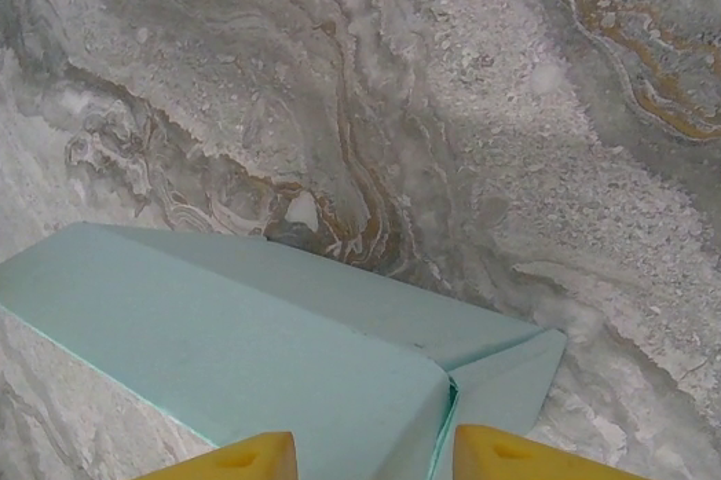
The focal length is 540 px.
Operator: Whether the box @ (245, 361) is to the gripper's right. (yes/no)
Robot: No.
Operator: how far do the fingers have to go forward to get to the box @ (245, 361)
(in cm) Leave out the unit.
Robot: 3.6
